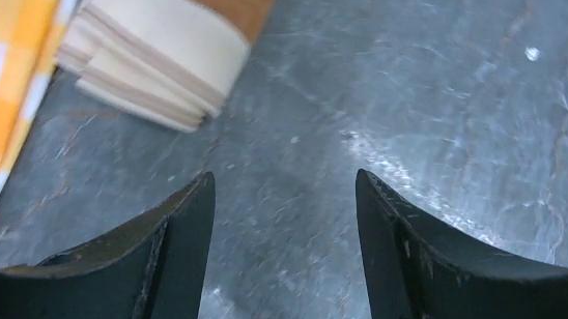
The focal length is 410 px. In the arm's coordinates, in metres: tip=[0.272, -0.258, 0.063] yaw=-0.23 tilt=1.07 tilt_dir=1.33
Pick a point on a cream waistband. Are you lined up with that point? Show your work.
Cream waistband: at (161, 36)
Spot straight below the gripper: (284, 189)
Error right in the picture ≈ -0.051 m
Error up in the picture ≈ 0.061 m
Picture right, in the arm's axes = (cos(yaw), sin(yaw)) = (cos(-0.23), sin(-0.23)) = (0.974, -0.228)
Picture up, in the arm's axes = (-sin(yaw), cos(yaw)) = (0.228, 0.974)
Move = error right × picture right + error up × picture up = -0.051 × (0.974, -0.228) + 0.061 × (0.228, 0.974) = (-0.036, 0.071) m
Goal = tip + move = (0.272, -0.258) + (-0.036, 0.071) = (0.236, -0.187) m
Distance to move = √((-0.036)² + 0.071²) = 0.080 m
Lined up (within 0.02 m)? 0.080 ≥ 0.02, so no
